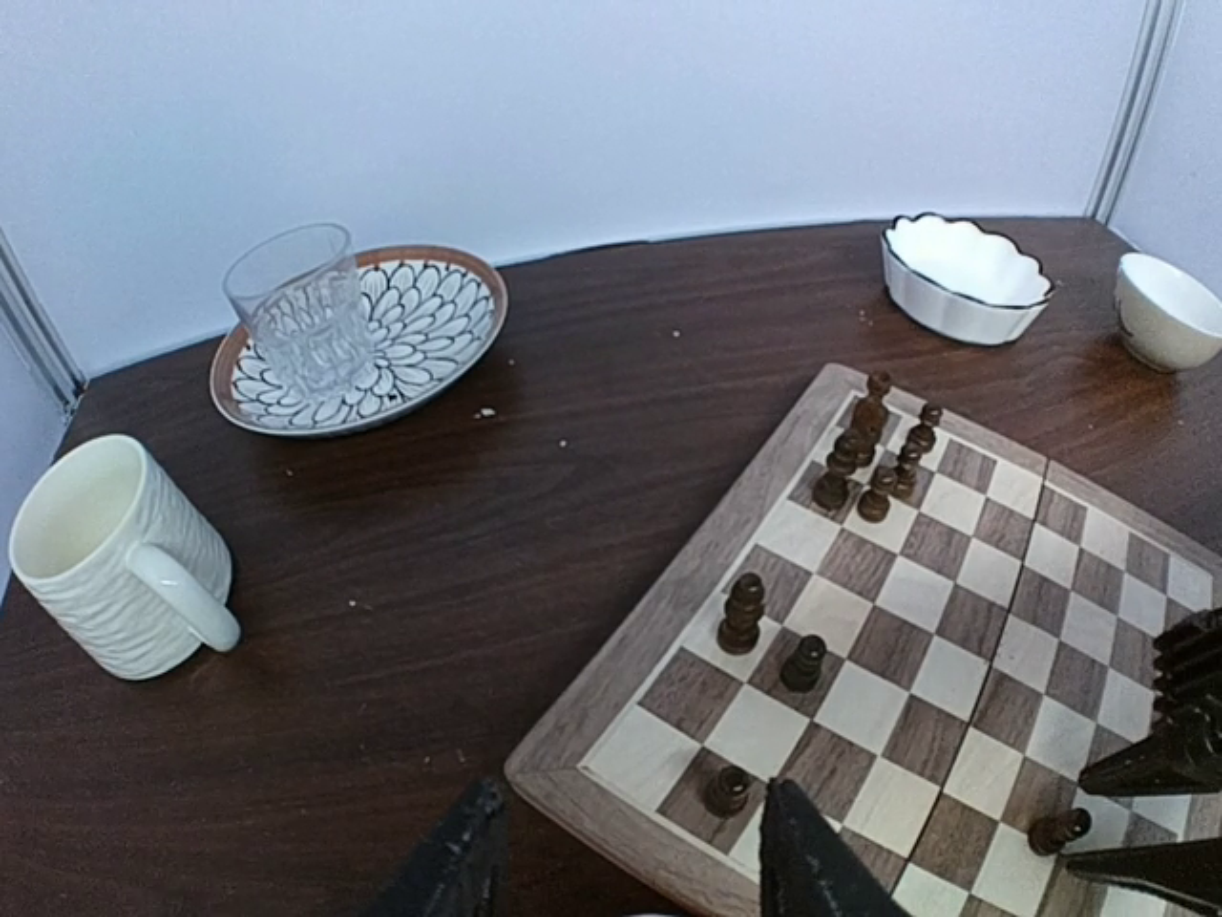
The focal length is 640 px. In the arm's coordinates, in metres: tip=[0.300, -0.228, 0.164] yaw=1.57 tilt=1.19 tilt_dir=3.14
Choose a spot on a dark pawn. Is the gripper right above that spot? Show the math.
Dark pawn: pixel (745, 606)
Spot straight below the gripper: (634, 902)
Error right in the image: about 0.039 m
Error up in the image: about 0.095 m
Image right, in the arm's axes = (cos(yaw), sin(yaw)) = (cos(1.57), sin(1.57)) = (0.001, 1.000)
Image up, in the arm's axes = (-sin(yaw), cos(yaw)) = (-1.000, 0.001)
Move = error right * image right + error up * image up = 0.039 * (0.001, 1.000) + 0.095 * (-1.000, 0.001) = (-0.095, 0.039) m
Target = tip + move = (0.300, -0.228) + (-0.095, 0.039) = (0.205, -0.189) m
Distance to move = sqrt((-0.095)^2 + 0.039^2) = 0.103 m
Lined up (within 0.02 m)? 0.103 >= 0.02, so no
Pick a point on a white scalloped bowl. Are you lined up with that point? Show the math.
White scalloped bowl: pixel (930, 285)
Spot straight below the gripper: (634, 902)
Error right in the image: about 0.204 m
Error up in the image: about 0.345 m
Image right, in the arm's axes = (cos(yaw), sin(yaw)) = (cos(1.57), sin(1.57)) = (0.001, 1.000)
Image up, in the arm's axes = (-sin(yaw), cos(yaw)) = (-1.000, 0.001)
Move = error right * image right + error up * image up = 0.204 * (0.001, 1.000) + 0.345 * (-1.000, 0.001) = (-0.345, 0.204) m
Target = tip + move = (0.300, -0.228) + (-0.345, 0.204) = (-0.045, -0.024) m
Distance to move = sqrt((-0.345)^2 + 0.204^2) = 0.401 m
Lined up (within 0.02 m)? 0.401 >= 0.02, so no
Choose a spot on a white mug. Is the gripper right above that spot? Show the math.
White mug: pixel (111, 549)
Spot straight below the gripper: (634, 902)
Error right in the image: about -0.223 m
Error up in the image: about 0.097 m
Image right, in the arm's axes = (cos(yaw), sin(yaw)) = (cos(1.57), sin(1.57)) = (0.001, 1.000)
Image up, in the arm's axes = (-sin(yaw), cos(yaw)) = (-1.000, 0.001)
Move = error right * image right + error up * image up = -0.223 * (0.001, 1.000) + 0.097 * (-1.000, 0.001) = (-0.097, -0.223) m
Target = tip + move = (0.300, -0.228) + (-0.097, -0.223) = (0.203, -0.451) m
Distance to move = sqrt((-0.097)^2 + (-0.223)^2) = 0.243 m
Lined up (within 0.02 m)? 0.243 >= 0.02, so no
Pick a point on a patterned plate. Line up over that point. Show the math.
Patterned plate: pixel (434, 304)
Spot straight below the gripper: (634, 902)
Error right in the image: about -0.145 m
Error up in the image: about 0.366 m
Image right, in the arm's axes = (cos(yaw), sin(yaw)) = (cos(1.57), sin(1.57)) = (0.001, 1.000)
Image up, in the arm's axes = (-sin(yaw), cos(yaw)) = (-1.000, 0.001)
Move = error right * image right + error up * image up = -0.145 * (0.001, 1.000) + 0.366 * (-1.000, 0.001) = (-0.366, -0.145) m
Target = tip + move = (0.300, -0.228) + (-0.366, -0.145) = (-0.066, -0.373) m
Distance to move = sqrt((-0.366)^2 + (-0.145)^2) = 0.394 m
Lined up before moving (within 0.02 m)? 0.394 >= 0.02, so no
